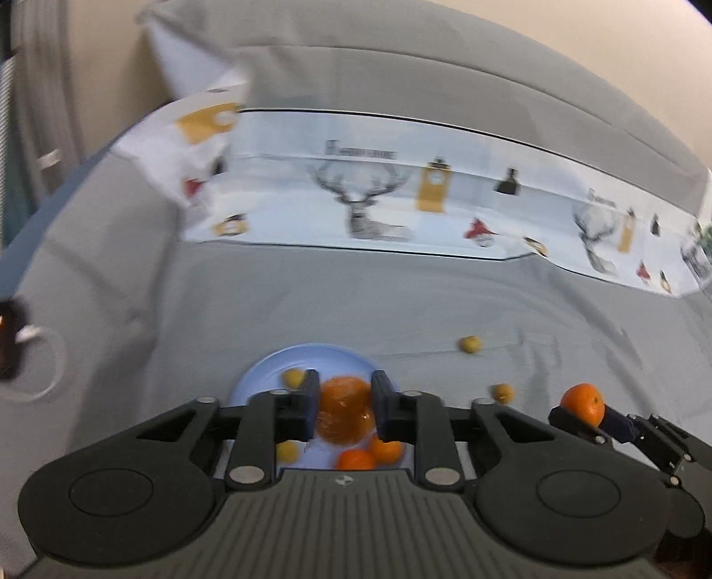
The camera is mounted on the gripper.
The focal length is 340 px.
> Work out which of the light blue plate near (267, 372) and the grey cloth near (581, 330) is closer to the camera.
Going with the light blue plate.
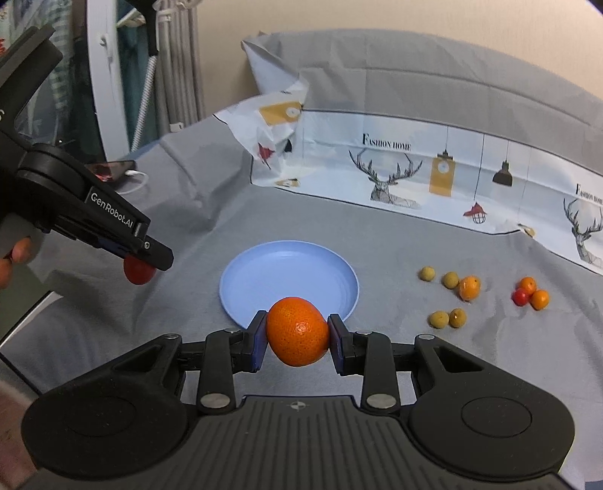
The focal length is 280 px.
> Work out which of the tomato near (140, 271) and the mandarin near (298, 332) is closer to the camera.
Going with the mandarin.
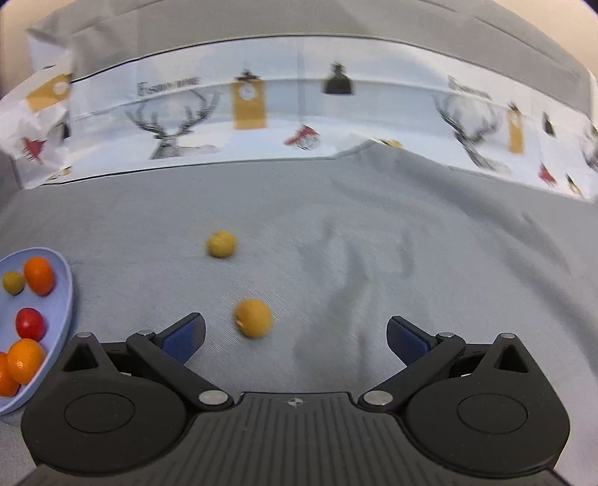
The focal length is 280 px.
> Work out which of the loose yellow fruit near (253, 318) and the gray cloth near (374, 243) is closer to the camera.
Going with the loose yellow fruit.
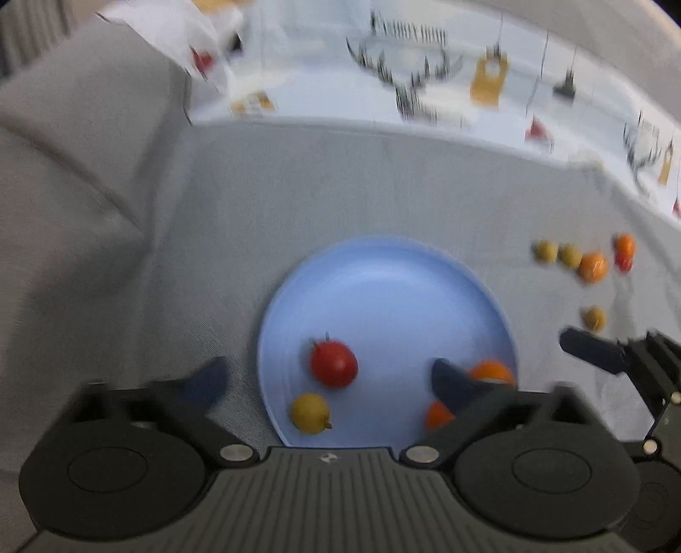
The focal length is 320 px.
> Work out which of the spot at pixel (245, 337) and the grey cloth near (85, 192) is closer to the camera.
Going with the grey cloth near (85, 192).
